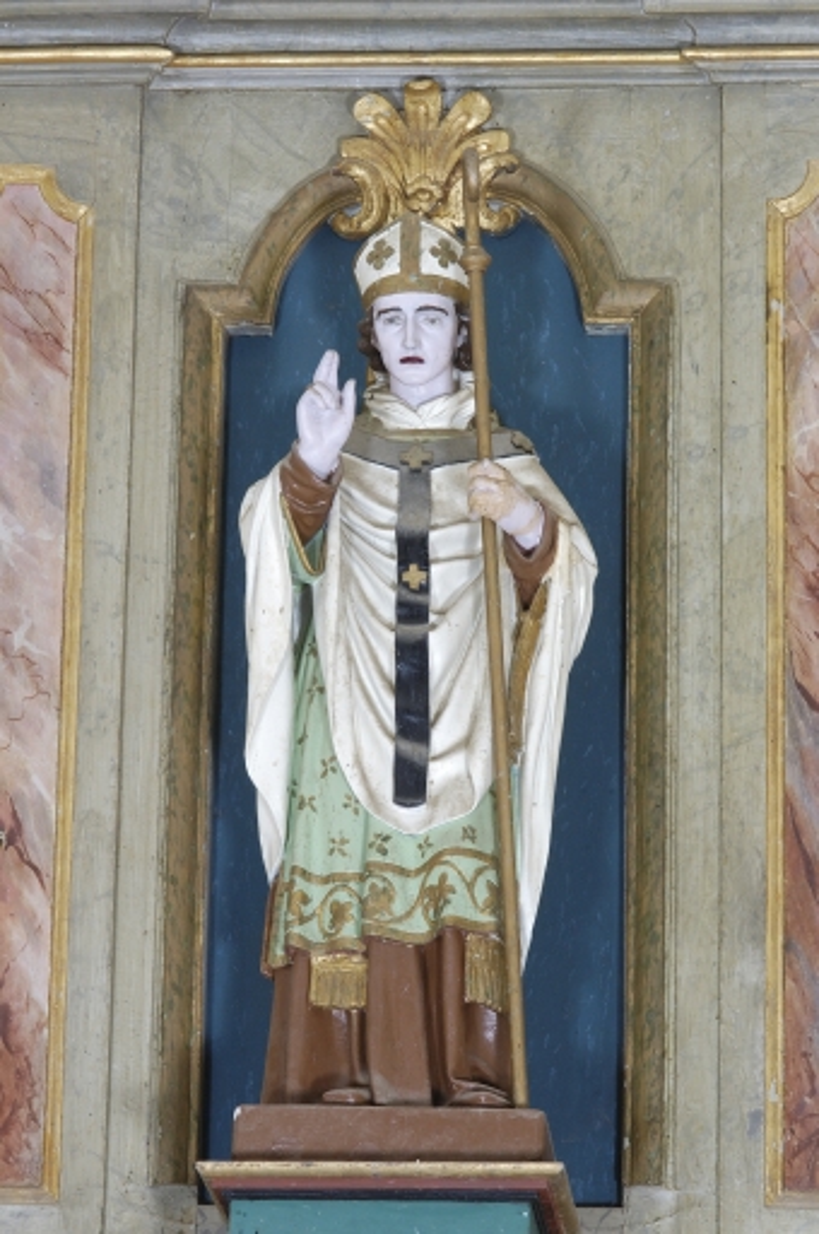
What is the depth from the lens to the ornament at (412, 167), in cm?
727.4
